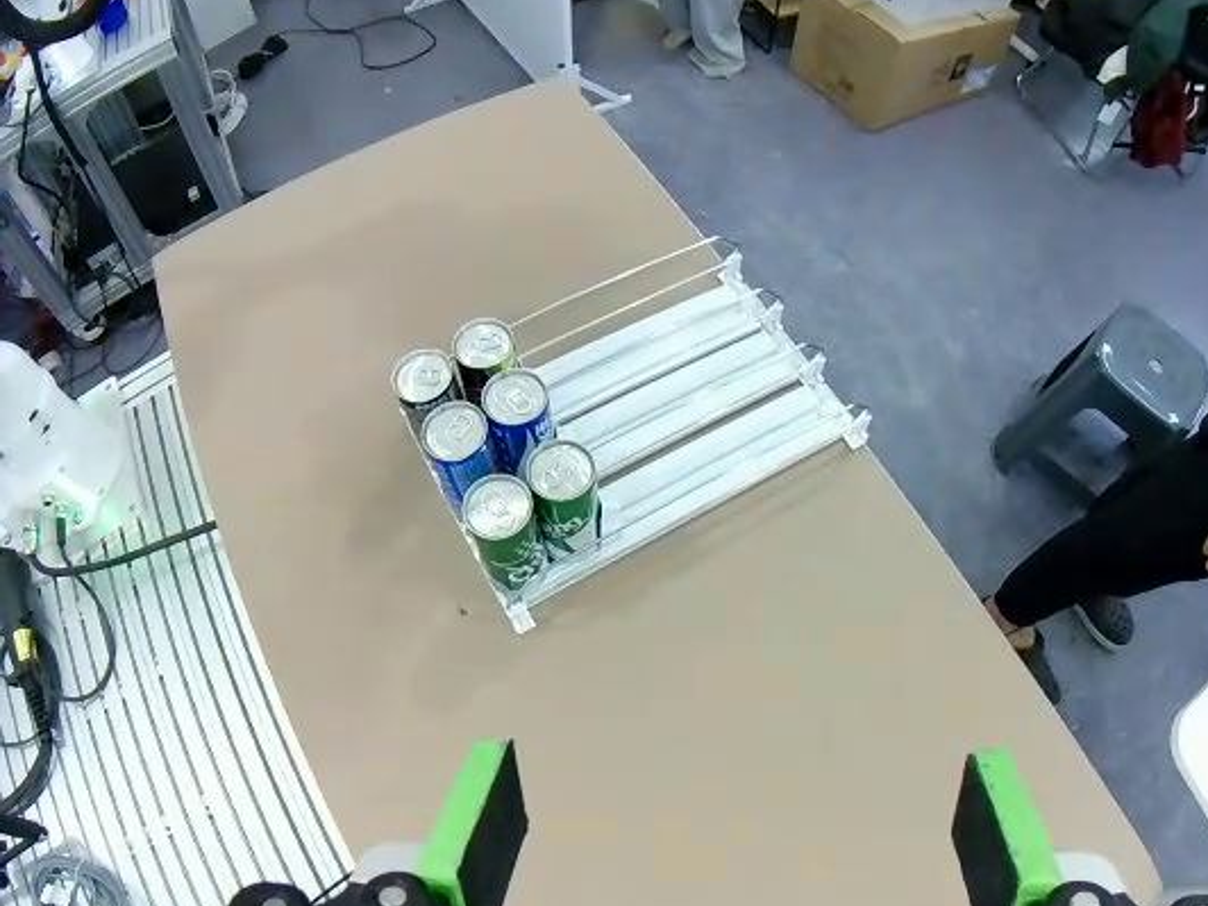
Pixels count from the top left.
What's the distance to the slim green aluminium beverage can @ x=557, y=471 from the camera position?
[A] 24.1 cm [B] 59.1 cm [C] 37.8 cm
[B]
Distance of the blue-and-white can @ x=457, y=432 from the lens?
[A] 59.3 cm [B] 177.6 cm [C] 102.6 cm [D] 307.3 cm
[A]
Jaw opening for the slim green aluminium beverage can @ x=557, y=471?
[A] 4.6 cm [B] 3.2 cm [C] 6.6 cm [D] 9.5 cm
[A]
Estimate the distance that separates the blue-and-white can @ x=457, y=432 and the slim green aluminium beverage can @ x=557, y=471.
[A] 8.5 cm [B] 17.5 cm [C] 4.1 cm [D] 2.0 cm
[A]
